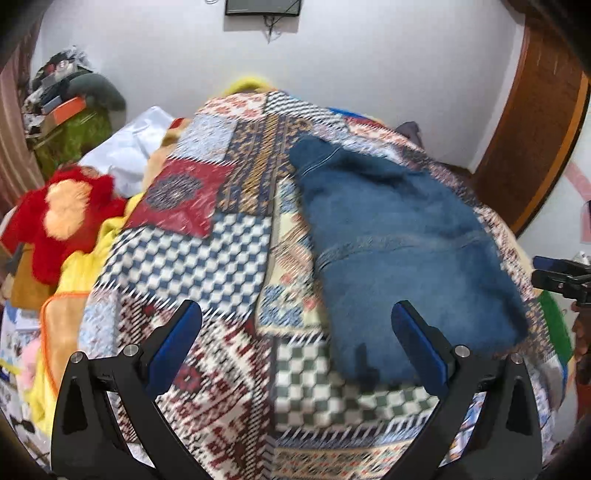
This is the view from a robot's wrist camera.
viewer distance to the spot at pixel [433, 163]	0.507 m
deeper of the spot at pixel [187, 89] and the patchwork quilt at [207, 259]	the spot at pixel [187, 89]
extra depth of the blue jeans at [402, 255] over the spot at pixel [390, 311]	0.033 m
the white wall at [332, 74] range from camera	1.133 m
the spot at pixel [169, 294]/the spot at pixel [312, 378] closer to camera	the spot at pixel [312, 378]
